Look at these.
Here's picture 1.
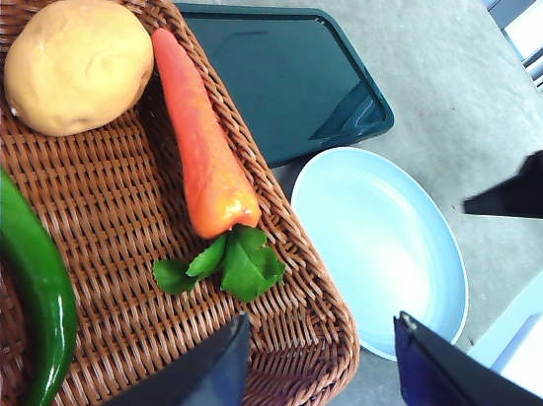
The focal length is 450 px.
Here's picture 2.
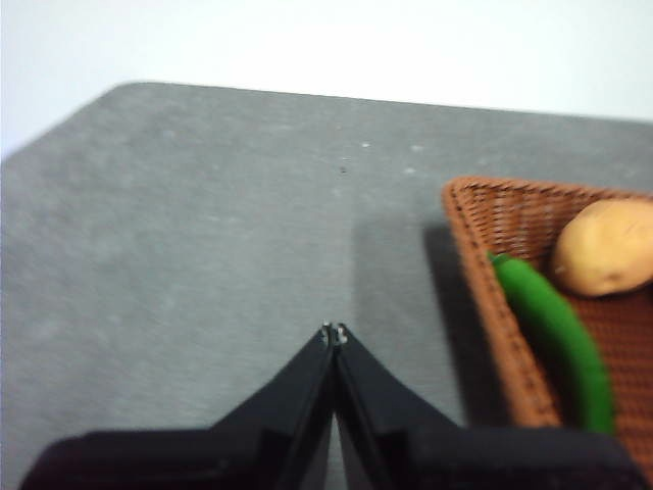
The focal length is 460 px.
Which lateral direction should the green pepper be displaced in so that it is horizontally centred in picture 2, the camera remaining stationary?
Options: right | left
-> left
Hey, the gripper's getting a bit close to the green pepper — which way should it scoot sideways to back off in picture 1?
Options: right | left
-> right
